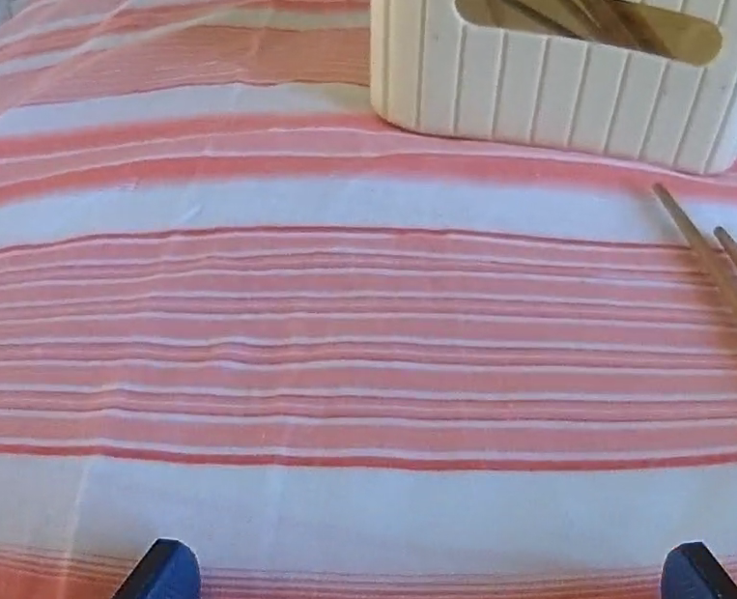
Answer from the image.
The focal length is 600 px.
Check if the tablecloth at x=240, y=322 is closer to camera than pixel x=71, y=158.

Yes.

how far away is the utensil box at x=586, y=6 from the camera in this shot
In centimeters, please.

17.9

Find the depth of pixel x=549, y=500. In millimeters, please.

120

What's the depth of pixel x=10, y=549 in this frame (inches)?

4.4

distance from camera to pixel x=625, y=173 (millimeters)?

208

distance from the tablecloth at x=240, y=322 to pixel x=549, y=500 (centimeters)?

9.2

